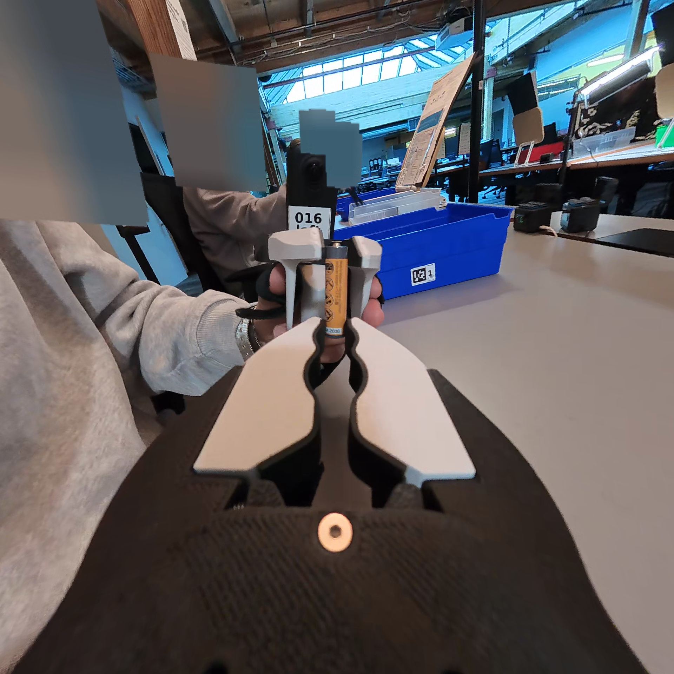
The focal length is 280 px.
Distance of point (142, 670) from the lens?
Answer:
around 1.4 in
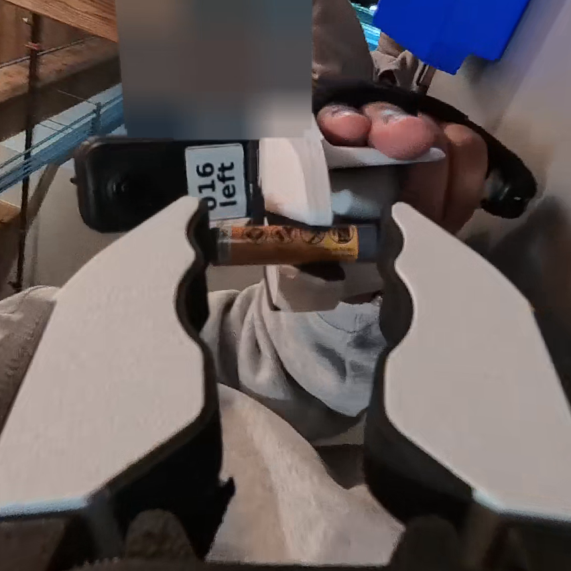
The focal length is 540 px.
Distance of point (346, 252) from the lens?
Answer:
around 5.4 in
